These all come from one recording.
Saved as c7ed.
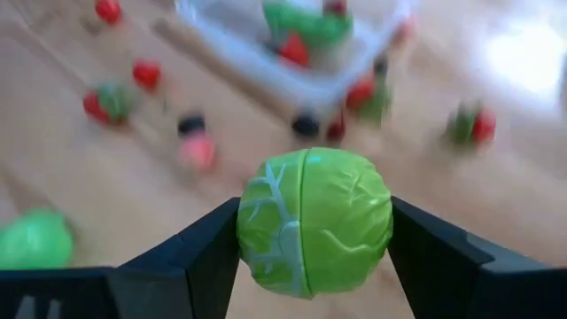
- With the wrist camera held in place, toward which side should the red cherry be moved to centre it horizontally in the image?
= right
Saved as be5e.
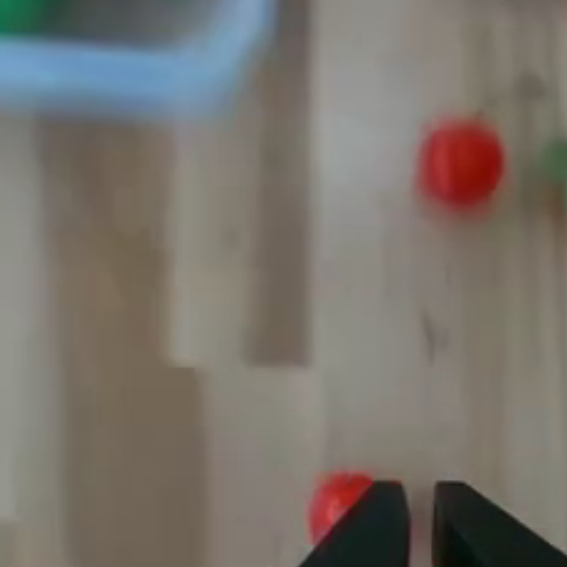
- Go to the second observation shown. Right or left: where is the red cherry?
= right
